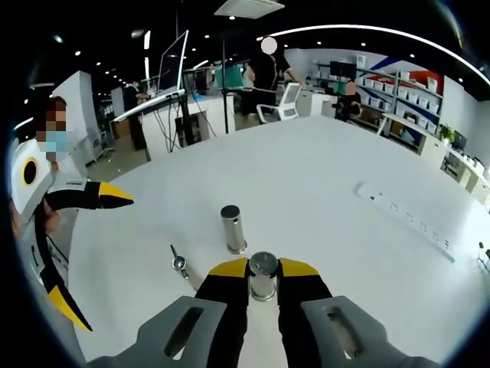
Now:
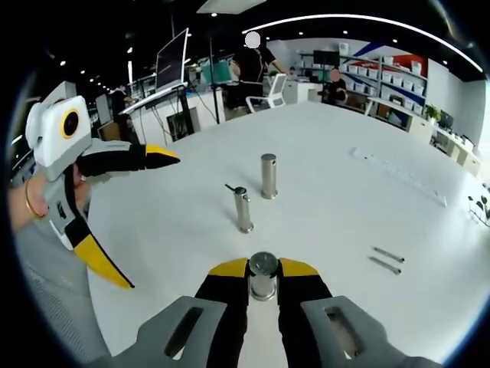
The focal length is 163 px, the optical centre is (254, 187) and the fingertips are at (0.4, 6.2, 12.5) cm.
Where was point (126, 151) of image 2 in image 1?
[82, 191]
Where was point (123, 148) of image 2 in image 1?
[80, 187]
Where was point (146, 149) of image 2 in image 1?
[100, 189]
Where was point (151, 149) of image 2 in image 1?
[104, 191]
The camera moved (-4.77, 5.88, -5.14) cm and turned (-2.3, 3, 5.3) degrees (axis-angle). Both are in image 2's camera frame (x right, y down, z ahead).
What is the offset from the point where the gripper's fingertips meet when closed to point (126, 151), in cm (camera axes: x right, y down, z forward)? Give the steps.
Match in image 1: (82, 191)
Lens distortion: too large to triangulate
Depth ≈ 14.0 cm
Right of the camera ≈ -14.7 cm
Down from the camera ≈ -4.1 cm
Offset = (right, down, depth) − fingertips = (-14.7, -4.1, 14.0) − (0.4, 6.2, 12.5) = (-15.1, -10.3, 1.5) cm
Between the fingers? no
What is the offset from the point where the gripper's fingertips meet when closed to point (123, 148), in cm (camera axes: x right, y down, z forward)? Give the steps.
Match in image 1: (80, 187)
Lens distortion: too large to triangulate
Depth ≈ 14.0 cm
Right of the camera ≈ -15.4 cm
Down from the camera ≈ -4.5 cm
Offset = (right, down, depth) − fingertips = (-15.4, -4.5, 14.0) − (0.4, 6.2, 12.5) = (-15.8, -10.7, 1.5) cm
Between the fingers? no
